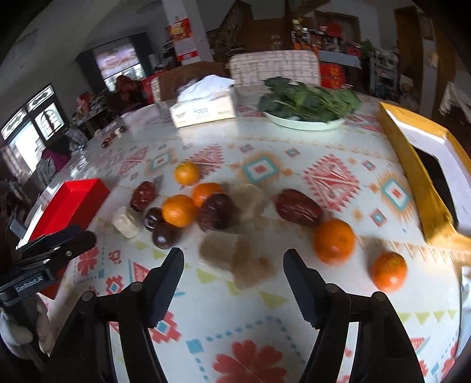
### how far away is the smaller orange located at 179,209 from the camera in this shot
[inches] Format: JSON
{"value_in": 6.8}

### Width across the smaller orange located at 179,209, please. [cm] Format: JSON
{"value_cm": 3.5}

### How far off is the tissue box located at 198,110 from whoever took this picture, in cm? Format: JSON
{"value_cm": 34.6}

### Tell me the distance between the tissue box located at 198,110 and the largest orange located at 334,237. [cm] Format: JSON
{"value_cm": 35.2}

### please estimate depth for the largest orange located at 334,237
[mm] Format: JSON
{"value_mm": 118}

